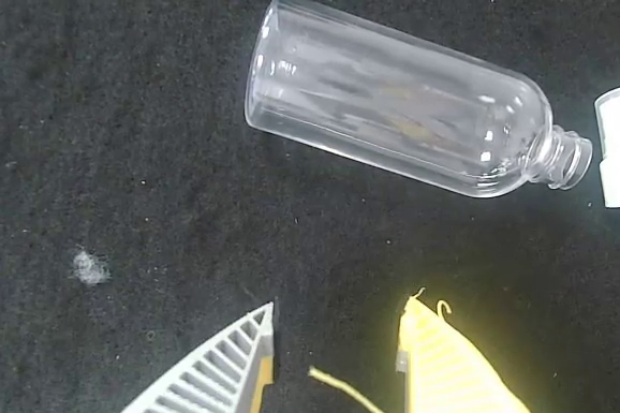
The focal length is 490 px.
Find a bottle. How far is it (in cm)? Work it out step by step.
Position in the image: (344, 85)
Edges: (253, 55), (589, 162)
Apparent span = sqrt((589 - 253)^2 + (162 - 55)^2) = 353 px
True span ≈ 11.5 cm
Depth = focal length * true span / apparent span = 490 * 11.5 / 353 = 16.0 cm
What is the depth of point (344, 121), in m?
0.155
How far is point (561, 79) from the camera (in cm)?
19.5
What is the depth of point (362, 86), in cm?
15.1
